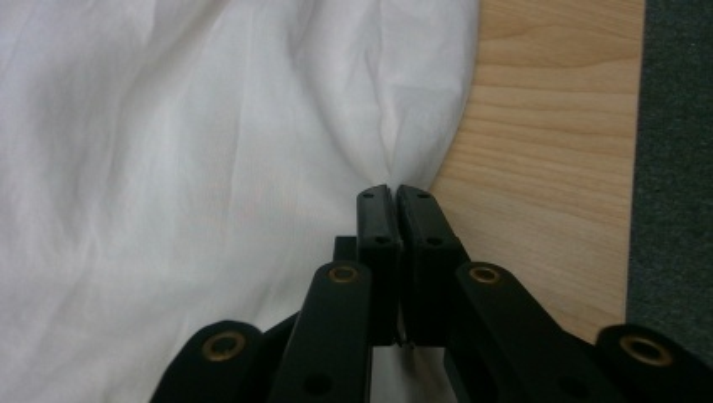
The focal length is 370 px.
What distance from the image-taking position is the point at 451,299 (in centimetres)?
7.5

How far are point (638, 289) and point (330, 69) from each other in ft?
2.917

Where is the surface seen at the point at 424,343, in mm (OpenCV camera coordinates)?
(16, 32, 82)

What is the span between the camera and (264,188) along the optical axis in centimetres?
13.9

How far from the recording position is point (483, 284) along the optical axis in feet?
0.226

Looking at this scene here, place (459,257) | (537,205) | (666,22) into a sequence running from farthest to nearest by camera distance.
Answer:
(666,22), (537,205), (459,257)

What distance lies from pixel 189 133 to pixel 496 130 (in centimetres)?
13.0

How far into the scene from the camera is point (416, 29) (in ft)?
0.523

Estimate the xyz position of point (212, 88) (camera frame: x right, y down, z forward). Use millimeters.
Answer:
(-66, -53, 168)

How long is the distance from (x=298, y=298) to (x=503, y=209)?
0.077 meters

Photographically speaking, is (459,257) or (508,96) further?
(508,96)

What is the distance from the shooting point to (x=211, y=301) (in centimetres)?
12.5

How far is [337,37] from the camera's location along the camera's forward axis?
16.6 centimetres

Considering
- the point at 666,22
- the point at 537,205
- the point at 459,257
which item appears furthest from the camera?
the point at 666,22

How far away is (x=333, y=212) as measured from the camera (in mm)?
129

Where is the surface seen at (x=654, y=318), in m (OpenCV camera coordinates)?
(0.607, 0.235, 0.733)

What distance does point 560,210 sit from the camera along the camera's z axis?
0.126m

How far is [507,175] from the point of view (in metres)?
0.133

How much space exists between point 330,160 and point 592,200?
0.307 feet

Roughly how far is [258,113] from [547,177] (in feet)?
0.387

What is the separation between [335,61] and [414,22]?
1.54 inches

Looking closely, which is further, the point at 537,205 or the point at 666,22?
the point at 666,22
